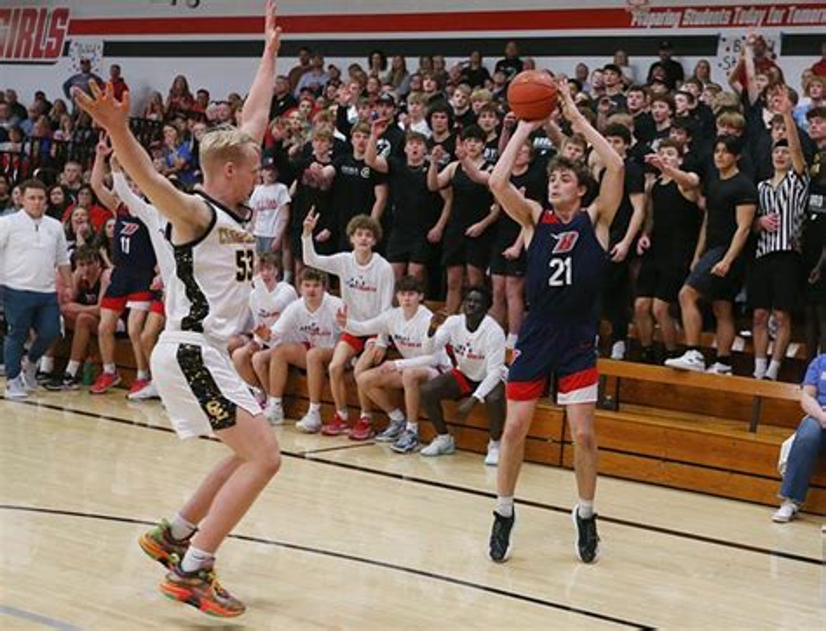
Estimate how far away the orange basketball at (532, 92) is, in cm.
646.1
